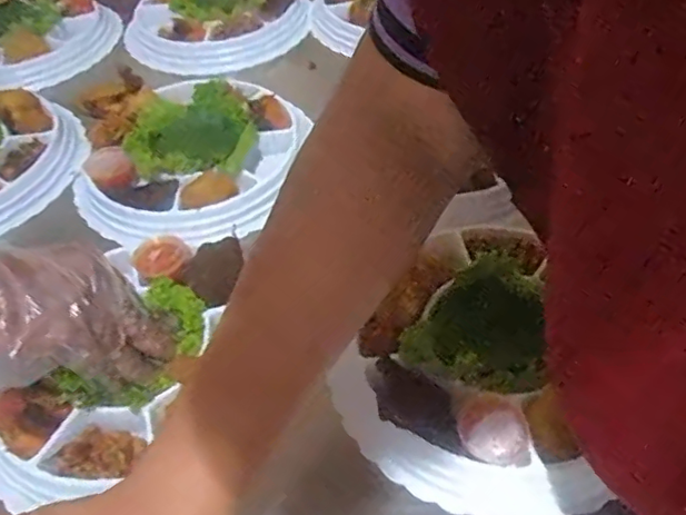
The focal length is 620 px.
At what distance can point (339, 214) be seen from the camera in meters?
0.336

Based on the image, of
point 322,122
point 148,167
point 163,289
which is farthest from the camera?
point 148,167

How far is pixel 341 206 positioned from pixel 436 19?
0.367 ft

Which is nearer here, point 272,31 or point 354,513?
point 354,513

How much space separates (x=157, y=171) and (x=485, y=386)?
33.1cm

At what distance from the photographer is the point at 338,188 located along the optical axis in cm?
33.4

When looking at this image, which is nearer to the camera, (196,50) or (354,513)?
(354,513)

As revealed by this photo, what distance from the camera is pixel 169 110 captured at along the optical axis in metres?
0.619

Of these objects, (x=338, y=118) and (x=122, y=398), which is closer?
(x=338, y=118)

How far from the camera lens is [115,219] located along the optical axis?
53.3 cm

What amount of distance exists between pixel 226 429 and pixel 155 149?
1.140 ft

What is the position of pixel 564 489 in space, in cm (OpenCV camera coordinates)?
(12.8, 13.4, 36.0)

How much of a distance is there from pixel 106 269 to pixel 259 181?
170mm

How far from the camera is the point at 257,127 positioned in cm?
58.3

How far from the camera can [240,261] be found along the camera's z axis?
47.5cm

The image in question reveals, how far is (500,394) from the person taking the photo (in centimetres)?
38.1

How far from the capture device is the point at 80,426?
0.396 m

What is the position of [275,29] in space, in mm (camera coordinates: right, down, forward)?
(-79, -265, 726)

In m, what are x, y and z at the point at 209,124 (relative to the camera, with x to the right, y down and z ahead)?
(-0.128, -0.128, 0.598)

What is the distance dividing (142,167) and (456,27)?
1.167ft

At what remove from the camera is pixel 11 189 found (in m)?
0.560

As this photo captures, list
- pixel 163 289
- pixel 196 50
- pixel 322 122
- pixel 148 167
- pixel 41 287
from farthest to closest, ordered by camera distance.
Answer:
pixel 196 50
pixel 148 167
pixel 163 289
pixel 41 287
pixel 322 122

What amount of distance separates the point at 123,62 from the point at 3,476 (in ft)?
1.839
